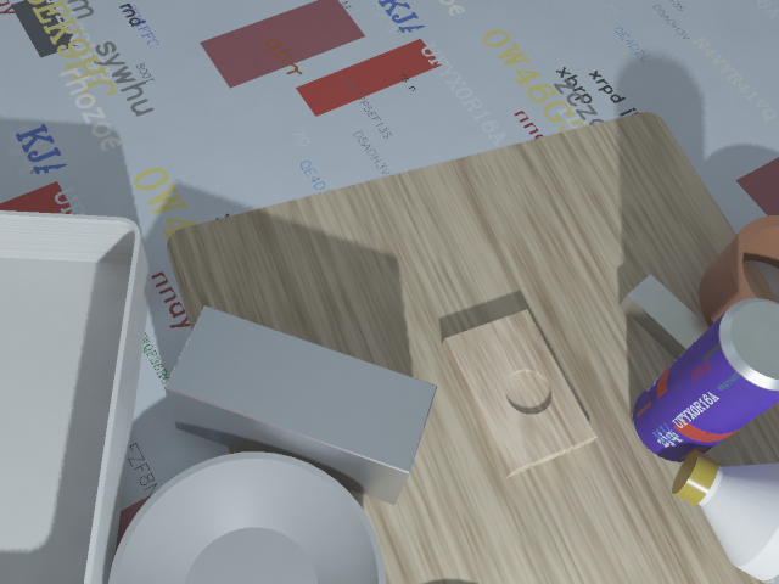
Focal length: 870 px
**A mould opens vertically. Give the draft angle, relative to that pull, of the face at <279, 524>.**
47°

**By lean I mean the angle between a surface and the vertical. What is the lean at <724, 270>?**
1°

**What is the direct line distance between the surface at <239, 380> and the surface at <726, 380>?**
260 millimeters

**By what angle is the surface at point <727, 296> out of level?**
90°

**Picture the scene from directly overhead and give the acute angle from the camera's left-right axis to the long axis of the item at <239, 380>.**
18°

